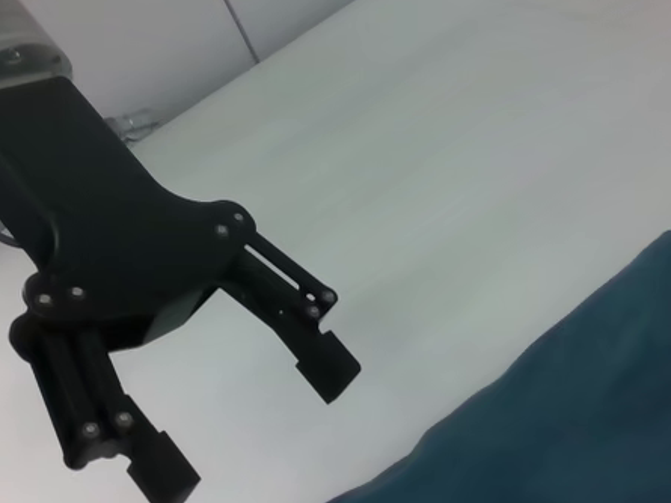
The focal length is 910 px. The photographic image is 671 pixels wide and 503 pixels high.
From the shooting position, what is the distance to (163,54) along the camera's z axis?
82.6 cm

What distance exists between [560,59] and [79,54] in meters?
0.409

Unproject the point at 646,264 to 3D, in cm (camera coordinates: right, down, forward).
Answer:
(14.7, 0.6, 44.0)

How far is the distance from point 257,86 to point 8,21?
49.9 cm

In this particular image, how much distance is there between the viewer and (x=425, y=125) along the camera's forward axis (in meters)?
0.631

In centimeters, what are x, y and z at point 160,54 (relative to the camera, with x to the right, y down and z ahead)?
(-15.9, -17.9, 82.4)

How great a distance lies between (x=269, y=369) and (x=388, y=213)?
5.16 inches

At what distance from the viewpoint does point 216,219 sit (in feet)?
0.976

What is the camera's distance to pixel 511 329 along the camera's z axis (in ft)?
1.466

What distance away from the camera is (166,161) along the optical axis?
769mm

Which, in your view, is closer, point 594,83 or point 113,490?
point 113,490

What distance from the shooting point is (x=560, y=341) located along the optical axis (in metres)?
0.420

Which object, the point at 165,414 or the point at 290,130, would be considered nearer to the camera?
the point at 165,414

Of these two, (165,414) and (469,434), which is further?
(165,414)

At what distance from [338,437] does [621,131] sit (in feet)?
0.799

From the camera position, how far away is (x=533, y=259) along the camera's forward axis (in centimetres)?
47.9

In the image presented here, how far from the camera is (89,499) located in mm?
482

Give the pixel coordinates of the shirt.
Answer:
[597,466]
